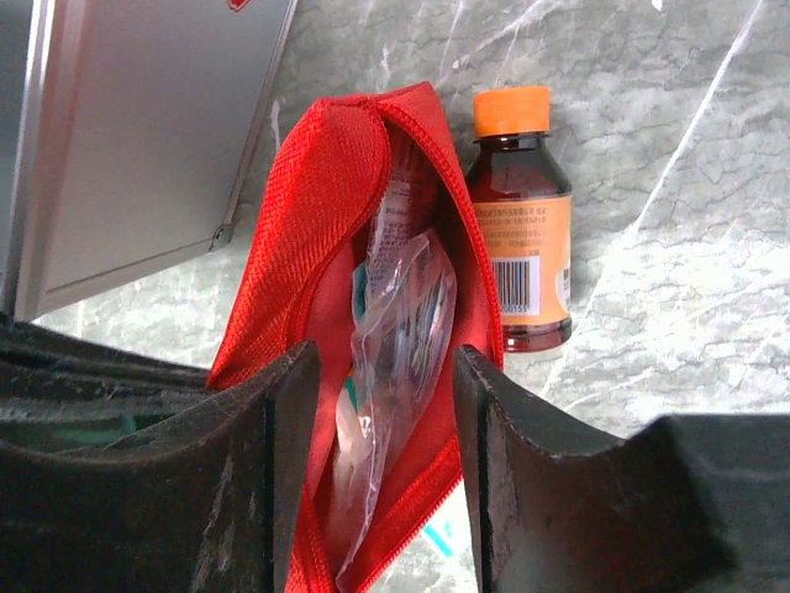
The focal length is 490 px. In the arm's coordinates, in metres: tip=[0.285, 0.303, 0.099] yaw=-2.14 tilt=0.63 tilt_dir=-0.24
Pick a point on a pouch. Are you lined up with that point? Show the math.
Pouch: at (327, 184)
Going straight down, the gripper lands at: (396, 344)
Error right in the picture ≈ -0.008 m
Error up in the picture ≈ 0.051 m
Picture right, in the arm's axes = (cos(yaw), sin(yaw)) = (cos(-2.14), sin(-2.14)) = (-0.539, -0.842)
Picture up, in the arm's axes = (-sin(yaw), cos(yaw)) = (0.842, -0.539)
Move = error right × picture right + error up × picture up = -0.008 × (-0.539, -0.842) + 0.051 × (0.842, -0.539) = (0.047, -0.021) m
Goal = tip + move = (0.285, 0.303) + (0.047, -0.021) = (0.332, 0.282) m
Distance to move = √(0.047² + (-0.021)²) = 0.051 m
Lined up (within 0.02 m)? 0.051 ≥ 0.02, so no
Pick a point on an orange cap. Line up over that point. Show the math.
Orange cap: at (516, 110)
Going straight down, the gripper lands at: (396, 344)
Error right in the picture ≈ 0.031 m
Error up in the picture ≈ 0.072 m
Picture right, in the arm's axes = (cos(yaw), sin(yaw)) = (cos(-2.14), sin(-2.14)) = (-0.539, -0.842)
Picture up, in the arm's axes = (-sin(yaw), cos(yaw)) = (0.842, -0.539)
Move = error right × picture right + error up × picture up = 0.031 × (-0.539, -0.842) + 0.072 × (0.842, -0.539) = (0.044, -0.065) m
Goal = tip + move = (0.285, 0.303) + (0.044, -0.065) = (0.329, 0.238) m
Distance to move = √(0.044² + (-0.065)²) = 0.078 m
Lined up already (within 0.02 m)? 0.078 ≥ 0.02, so no
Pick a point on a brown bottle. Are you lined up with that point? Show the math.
Brown bottle: at (520, 188)
Going straight down, the gripper lands at: (396, 344)
Error right in the picture ≈ 0.034 m
Error up in the picture ≈ 0.045 m
Picture right, in the arm's axes = (cos(yaw), sin(yaw)) = (cos(-2.14), sin(-2.14)) = (-0.539, -0.842)
Picture up, in the arm's axes = (-sin(yaw), cos(yaw)) = (0.842, -0.539)
Move = error right × picture right + error up × picture up = 0.034 × (-0.539, -0.842) + 0.045 × (0.842, -0.539) = (0.020, -0.053) m
Goal = tip + move = (0.285, 0.303) + (0.020, -0.053) = (0.305, 0.250) m
Distance to move = √(0.020² + (-0.053)²) = 0.057 m
Lined up (within 0.02 m)? 0.057 ≥ 0.02, so no
